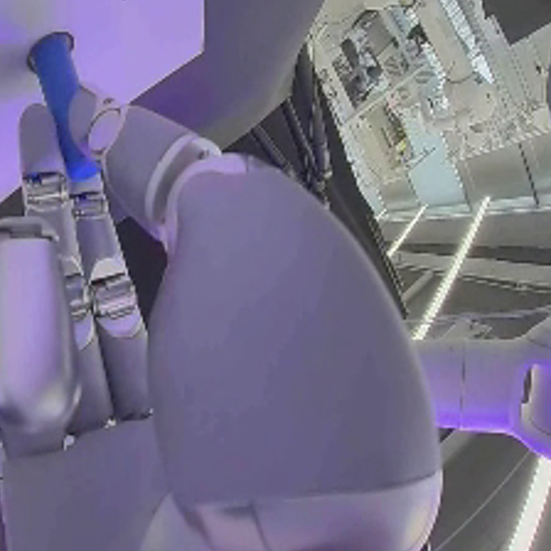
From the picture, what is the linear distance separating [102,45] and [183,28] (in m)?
0.059

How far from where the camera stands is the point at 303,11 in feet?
0.898

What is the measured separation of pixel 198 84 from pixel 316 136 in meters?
0.436

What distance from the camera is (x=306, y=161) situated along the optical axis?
70.7cm

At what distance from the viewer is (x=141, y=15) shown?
0.428ft

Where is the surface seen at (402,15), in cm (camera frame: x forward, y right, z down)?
(297.6, 144.3, -203.2)

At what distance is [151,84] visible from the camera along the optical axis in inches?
7.94

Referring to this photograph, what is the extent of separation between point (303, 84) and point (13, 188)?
1.879ft

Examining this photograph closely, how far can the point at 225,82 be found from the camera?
0.304m

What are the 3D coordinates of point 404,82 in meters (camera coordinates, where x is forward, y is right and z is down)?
(3.241, 1.451, -1.549)

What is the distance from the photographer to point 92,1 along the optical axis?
0.325 feet

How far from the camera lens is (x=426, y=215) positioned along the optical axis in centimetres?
442.3

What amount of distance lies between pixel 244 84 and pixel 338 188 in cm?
118.7

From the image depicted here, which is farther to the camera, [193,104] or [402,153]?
[402,153]

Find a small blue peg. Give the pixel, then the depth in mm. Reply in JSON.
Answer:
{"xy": [57, 89], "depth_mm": 92}

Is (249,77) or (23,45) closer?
(23,45)

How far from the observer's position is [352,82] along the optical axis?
324.9 centimetres
